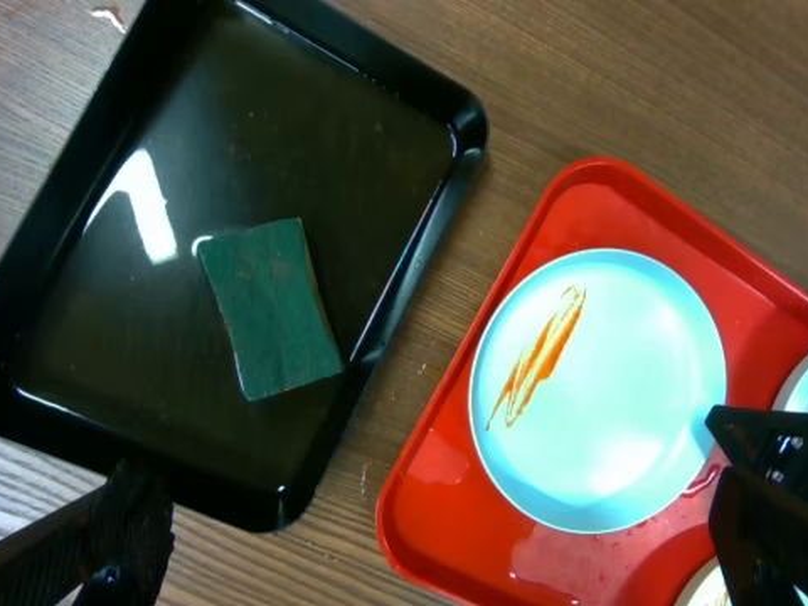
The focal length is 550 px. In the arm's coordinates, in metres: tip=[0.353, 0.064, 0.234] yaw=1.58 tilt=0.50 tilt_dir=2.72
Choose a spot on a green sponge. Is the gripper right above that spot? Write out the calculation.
Green sponge: at (255, 260)
Where the gripper would land: (347, 356)
Offset right in the picture ~ -0.052 m
Offset up in the picture ~ 0.054 m
Picture right, in the arm's axes = (cos(yaw), sin(yaw)) = (cos(1.58), sin(1.58)) = (-0.009, 1.000)
Picture up, in the arm's axes = (-sin(yaw), cos(yaw)) = (-1.000, -0.009)
Move = offset right * picture right + offset up * picture up = -0.052 * (-0.009, 1.000) + 0.054 * (-1.000, -0.009) = (-0.054, -0.052) m
Goal = tip + move = (0.353, 0.064) + (-0.054, -0.052) = (0.299, 0.012) m
Distance to move = sqrt((-0.054)**2 + (-0.052)**2) = 0.075 m
Lined up (within 0.02 m)? 0.075 >= 0.02, so no
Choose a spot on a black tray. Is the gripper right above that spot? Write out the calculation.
Black tray: at (265, 118)
Where the gripper would land: (347, 356)
Offset right in the picture ~ -0.050 m
Offset up in the picture ~ 0.139 m
Picture right, in the arm's axes = (cos(yaw), sin(yaw)) = (cos(1.58), sin(1.58)) = (-0.009, 1.000)
Picture up, in the arm's axes = (-sin(yaw), cos(yaw)) = (-1.000, -0.009)
Move = offset right * picture right + offset up * picture up = -0.050 * (-0.009, 1.000) + 0.139 * (-1.000, -0.009) = (-0.139, -0.051) m
Goal = tip + move = (0.353, 0.064) + (-0.139, -0.051) = (0.214, 0.013) m
Distance to move = sqrt((-0.139)**2 + (-0.051)**2) = 0.148 m
Lined up (within 0.02 m)? 0.148 >= 0.02, so no
